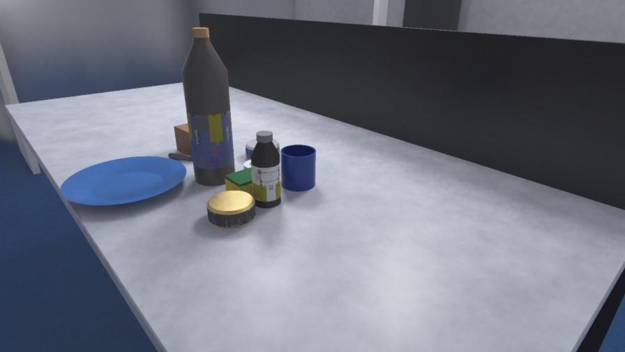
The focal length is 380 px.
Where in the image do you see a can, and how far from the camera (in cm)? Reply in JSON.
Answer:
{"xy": [231, 209], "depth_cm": 65.4}

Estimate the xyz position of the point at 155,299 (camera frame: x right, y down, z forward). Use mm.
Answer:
(-208, 163, 505)

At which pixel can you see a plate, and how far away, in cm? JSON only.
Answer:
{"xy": [123, 180], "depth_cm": 82.1}

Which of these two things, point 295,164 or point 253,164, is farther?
point 295,164

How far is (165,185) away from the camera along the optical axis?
79.2 centimetres

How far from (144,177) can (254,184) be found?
0.947 ft

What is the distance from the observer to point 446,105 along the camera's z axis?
961 mm

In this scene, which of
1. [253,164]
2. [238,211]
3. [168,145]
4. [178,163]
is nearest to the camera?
[238,211]

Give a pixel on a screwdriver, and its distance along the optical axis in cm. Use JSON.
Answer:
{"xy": [180, 156], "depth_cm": 93.1}

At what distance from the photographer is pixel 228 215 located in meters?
0.647

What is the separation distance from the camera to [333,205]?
74.2 cm

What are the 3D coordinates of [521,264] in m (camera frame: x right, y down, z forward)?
(0.320, 0.135, 0.584)

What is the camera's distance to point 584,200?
776 millimetres

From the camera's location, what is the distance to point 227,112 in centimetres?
77.3

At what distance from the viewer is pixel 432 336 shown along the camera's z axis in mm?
455

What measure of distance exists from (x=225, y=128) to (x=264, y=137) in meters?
0.136

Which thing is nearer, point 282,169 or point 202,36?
point 202,36

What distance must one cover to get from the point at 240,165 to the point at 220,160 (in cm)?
12.0

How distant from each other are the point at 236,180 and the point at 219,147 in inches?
3.33

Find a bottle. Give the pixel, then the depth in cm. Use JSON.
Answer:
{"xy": [266, 172], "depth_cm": 69.7}

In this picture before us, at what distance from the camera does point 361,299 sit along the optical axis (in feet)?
1.676
